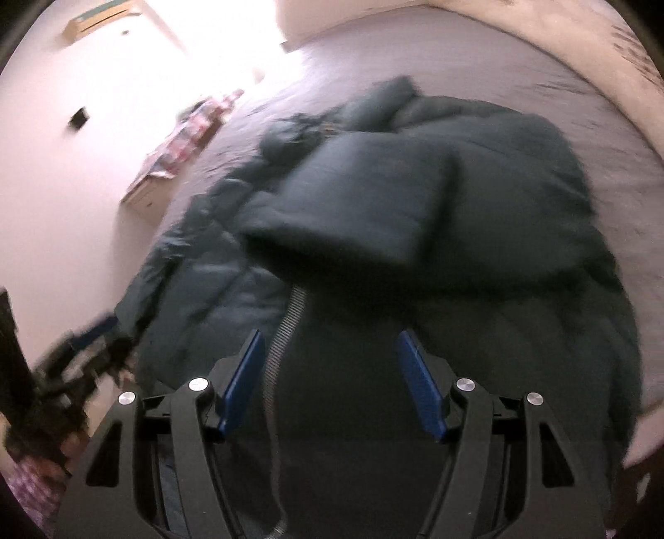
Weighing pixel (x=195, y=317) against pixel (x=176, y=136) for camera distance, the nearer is pixel (x=195, y=317).
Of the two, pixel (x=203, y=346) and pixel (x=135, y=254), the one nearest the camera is pixel (x=203, y=346).
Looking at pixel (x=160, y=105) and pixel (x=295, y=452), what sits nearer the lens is pixel (x=295, y=452).
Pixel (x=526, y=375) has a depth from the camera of 112 mm.
